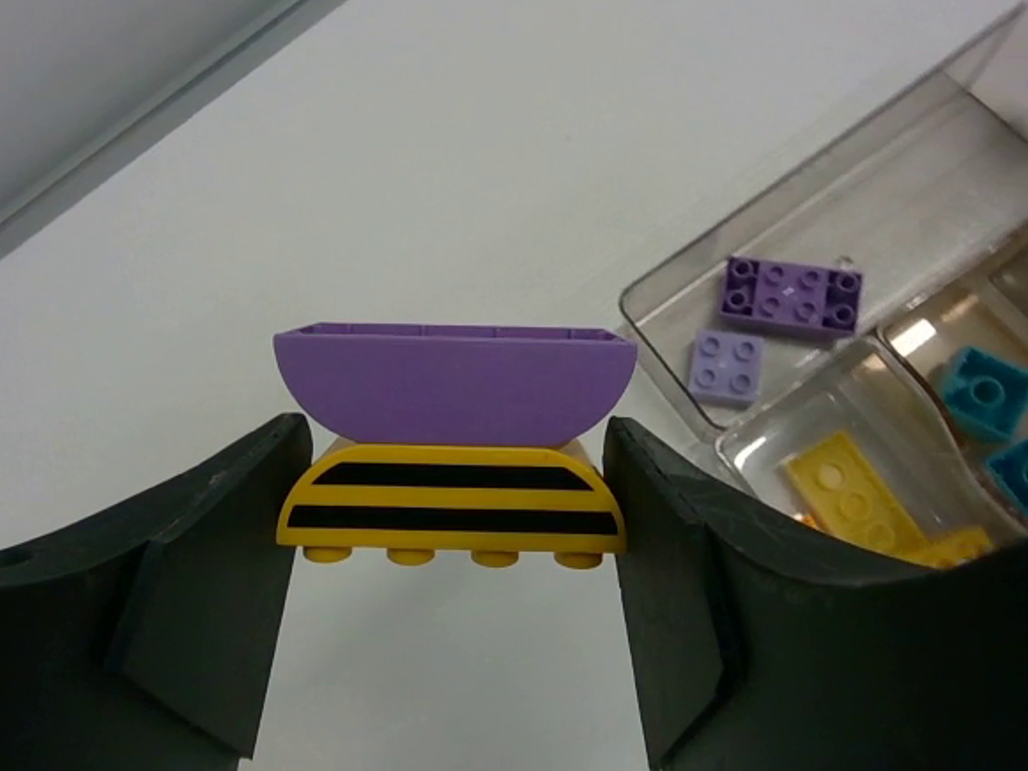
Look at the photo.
the purple block at pixel x=784, y=297 overall length (meters): 0.062
camera range to the purple block at pixel x=784, y=297 (meters): 0.332
the purple block at pixel x=784, y=297 physical width (meters): 0.035
the curved purple brick at pixel x=379, y=382 camera depth (meters): 0.120
